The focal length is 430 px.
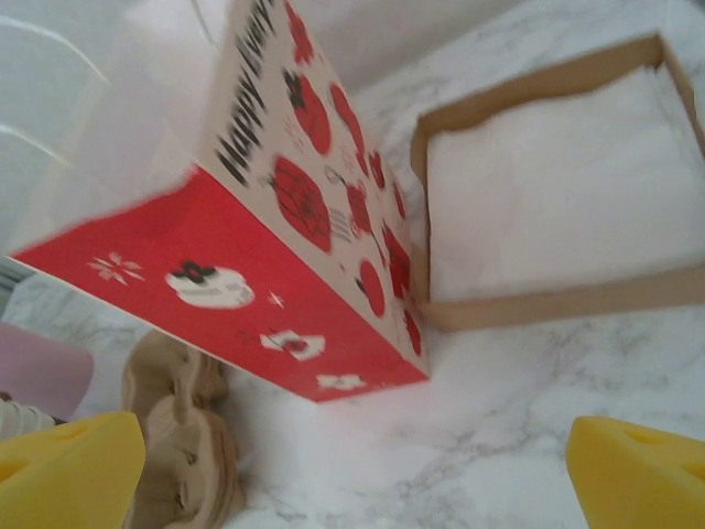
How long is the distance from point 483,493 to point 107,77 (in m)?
0.359

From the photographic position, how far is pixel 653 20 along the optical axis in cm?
41.1

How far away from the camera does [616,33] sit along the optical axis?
0.425 metres

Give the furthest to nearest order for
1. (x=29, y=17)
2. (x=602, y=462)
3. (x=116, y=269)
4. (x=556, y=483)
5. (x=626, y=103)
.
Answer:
1. (x=29, y=17)
2. (x=626, y=103)
3. (x=556, y=483)
4. (x=116, y=269)
5. (x=602, y=462)

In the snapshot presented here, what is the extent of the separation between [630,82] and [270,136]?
32.7 centimetres

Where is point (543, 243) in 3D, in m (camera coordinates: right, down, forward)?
(0.146, -0.019, 0.330)

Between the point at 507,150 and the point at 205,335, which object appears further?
the point at 507,150

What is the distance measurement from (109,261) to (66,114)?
1.766 ft

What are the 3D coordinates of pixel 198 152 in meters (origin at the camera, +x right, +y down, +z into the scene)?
(-0.054, -0.041, 0.152)

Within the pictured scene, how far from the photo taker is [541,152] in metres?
0.369

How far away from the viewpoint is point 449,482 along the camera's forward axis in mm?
302

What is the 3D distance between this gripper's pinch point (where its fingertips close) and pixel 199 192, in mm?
109

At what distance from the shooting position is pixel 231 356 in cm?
28.6

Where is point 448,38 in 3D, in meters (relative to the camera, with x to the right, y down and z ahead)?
(0.124, -0.295, 0.553)

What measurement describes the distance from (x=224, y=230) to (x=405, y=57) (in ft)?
1.610

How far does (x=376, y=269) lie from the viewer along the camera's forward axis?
0.297m

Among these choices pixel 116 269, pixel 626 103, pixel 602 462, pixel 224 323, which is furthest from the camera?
pixel 626 103

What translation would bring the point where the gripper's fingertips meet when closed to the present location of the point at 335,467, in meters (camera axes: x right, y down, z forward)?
(-0.014, 0.125, 0.255)

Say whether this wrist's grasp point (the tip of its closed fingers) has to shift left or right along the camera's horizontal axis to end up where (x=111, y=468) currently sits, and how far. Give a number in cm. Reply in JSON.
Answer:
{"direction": "left", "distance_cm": 4.7}

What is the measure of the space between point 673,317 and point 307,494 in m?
0.297

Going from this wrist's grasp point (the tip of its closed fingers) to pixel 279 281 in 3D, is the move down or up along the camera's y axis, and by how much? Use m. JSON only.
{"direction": "up", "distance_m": 0.029}

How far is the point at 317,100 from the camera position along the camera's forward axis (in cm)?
28.4

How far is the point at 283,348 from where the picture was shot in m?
0.277

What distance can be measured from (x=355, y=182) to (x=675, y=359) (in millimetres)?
240

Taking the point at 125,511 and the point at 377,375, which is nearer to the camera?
the point at 125,511

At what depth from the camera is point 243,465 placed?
1.279 ft

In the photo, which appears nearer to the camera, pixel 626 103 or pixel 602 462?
pixel 602 462
